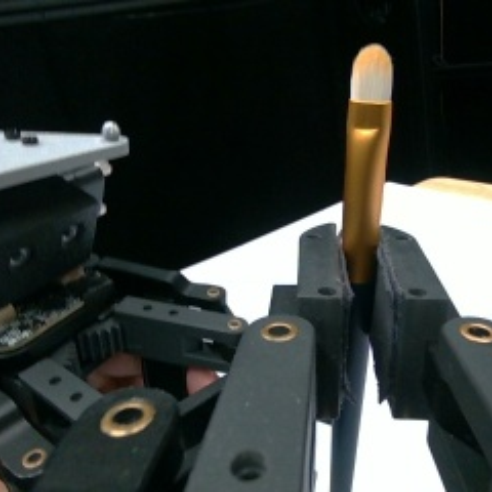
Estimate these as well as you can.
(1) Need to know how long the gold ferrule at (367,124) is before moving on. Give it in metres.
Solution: 0.040 m
